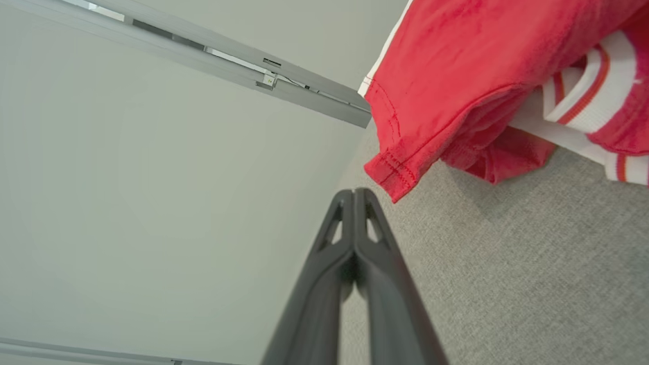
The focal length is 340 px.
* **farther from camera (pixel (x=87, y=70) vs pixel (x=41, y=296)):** pixel (x=41, y=296)
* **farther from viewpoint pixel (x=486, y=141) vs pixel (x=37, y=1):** pixel (x=37, y=1)
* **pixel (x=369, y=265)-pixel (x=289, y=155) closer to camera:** pixel (x=369, y=265)
